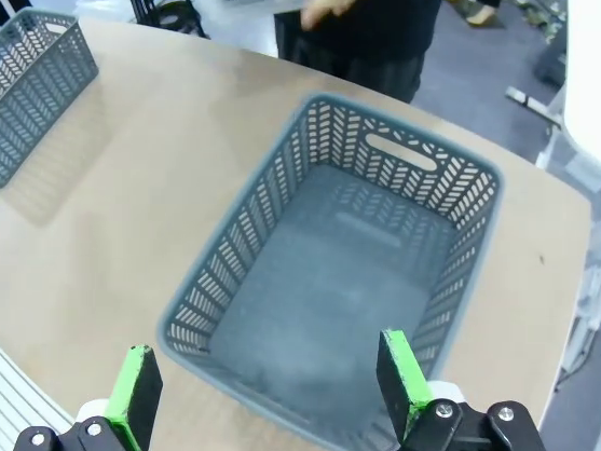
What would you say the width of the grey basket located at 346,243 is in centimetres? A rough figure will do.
22 centimeters
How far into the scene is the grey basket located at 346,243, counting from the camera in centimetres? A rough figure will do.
46 centimeters
